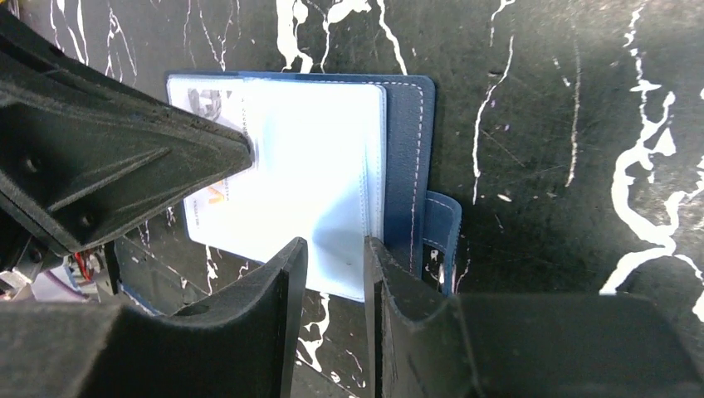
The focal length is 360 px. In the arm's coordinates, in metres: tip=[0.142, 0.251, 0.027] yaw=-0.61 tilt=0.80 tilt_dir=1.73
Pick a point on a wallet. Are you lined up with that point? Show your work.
Wallet: pixel (330, 188)
Going straight down, the gripper lands at: (350, 235)
Offset right in the picture ≈ -0.010 m
Offset up in the picture ≈ 0.020 m
Picture right, in the arm's axes = (cos(yaw), sin(yaw)) = (cos(-0.61), sin(-0.61)) = (0.820, -0.573)
Picture up, in the arm's axes = (-sin(yaw), cos(yaw)) = (0.573, 0.820)
Move = offset right · picture right + offset up · picture up = -0.010 · (0.820, -0.573) + 0.020 · (0.573, 0.820) = (0.003, 0.022) m
Goal = tip + move = (0.142, 0.251) + (0.003, 0.022) = (0.145, 0.273) m
Length of the move = √(0.003² + 0.022²) = 0.022 m
Lined up (within 0.02 m)? 0.022 ≥ 0.02, so no
